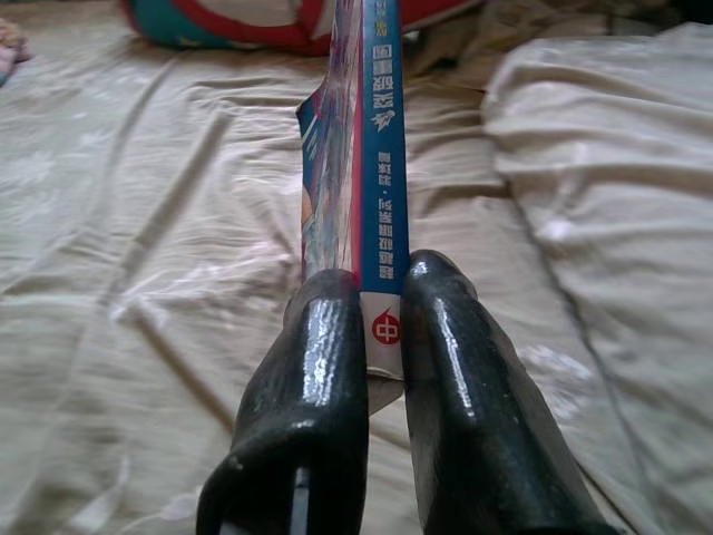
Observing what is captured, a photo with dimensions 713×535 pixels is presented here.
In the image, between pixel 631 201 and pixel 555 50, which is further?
pixel 555 50

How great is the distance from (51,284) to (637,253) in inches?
20.18

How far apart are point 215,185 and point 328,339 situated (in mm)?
540

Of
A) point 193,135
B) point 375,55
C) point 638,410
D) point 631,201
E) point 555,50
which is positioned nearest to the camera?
point 375,55

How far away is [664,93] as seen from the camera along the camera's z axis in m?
0.422

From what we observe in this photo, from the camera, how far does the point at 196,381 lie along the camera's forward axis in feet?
1.138

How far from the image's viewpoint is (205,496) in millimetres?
60

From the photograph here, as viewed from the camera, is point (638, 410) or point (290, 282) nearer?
point (638, 410)

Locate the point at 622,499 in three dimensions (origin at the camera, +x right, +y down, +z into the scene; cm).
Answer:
(15.9, 13.8, 25.8)

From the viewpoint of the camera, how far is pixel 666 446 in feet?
0.781

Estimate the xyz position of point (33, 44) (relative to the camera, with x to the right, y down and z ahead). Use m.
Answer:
(-0.734, -0.507, 1.038)

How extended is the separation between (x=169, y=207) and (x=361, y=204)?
493 millimetres

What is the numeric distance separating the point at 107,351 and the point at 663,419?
39.7 cm

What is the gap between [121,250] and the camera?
0.478 m

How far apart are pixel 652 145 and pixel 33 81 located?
3.413ft

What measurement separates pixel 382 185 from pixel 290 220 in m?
0.407

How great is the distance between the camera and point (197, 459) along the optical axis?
0.994 ft

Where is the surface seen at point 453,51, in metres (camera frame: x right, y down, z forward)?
(0.175, -0.358, 0.752)

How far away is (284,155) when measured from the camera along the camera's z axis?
61.5 cm

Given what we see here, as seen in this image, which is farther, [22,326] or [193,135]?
[193,135]

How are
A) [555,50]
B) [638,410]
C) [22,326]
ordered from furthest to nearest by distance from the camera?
[555,50] > [22,326] > [638,410]

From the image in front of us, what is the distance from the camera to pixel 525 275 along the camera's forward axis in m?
0.410

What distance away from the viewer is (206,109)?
73.1cm
